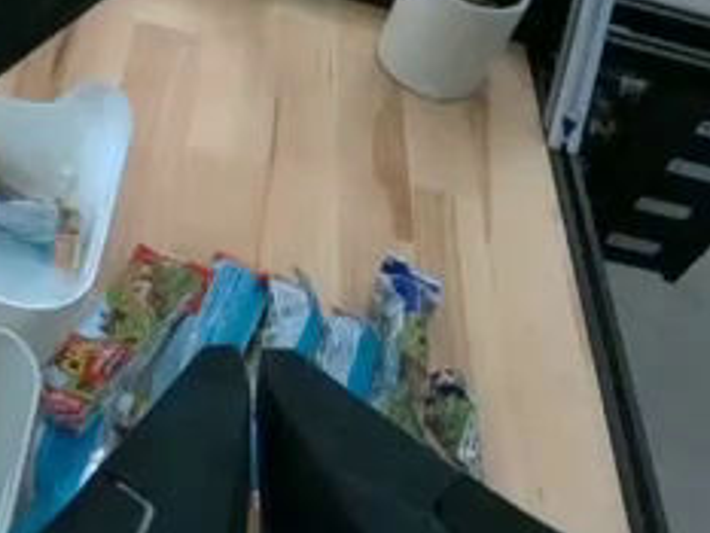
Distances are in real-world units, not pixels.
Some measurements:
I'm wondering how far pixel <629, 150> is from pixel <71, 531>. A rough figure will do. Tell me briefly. From pixel <71, 531> to pixel <629, 150> it is 77cm.
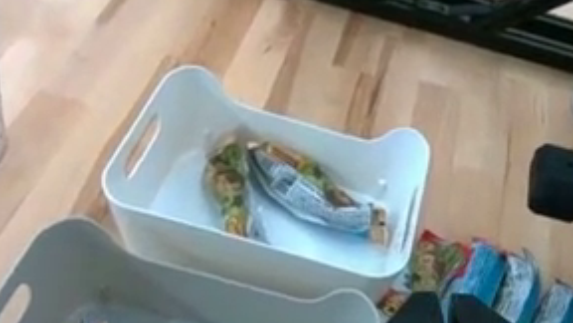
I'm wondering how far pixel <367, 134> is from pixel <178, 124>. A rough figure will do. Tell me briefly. From pixel <178, 124> to pixel <367, 134> it is 17cm.
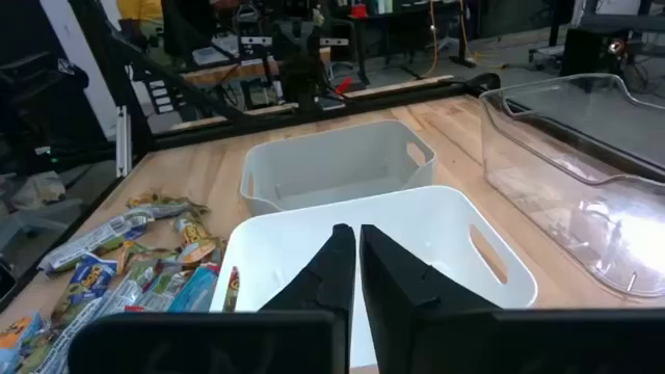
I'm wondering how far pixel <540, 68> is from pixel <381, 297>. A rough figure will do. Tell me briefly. From pixel <381, 297> to pixel <540, 68> it is 449cm.
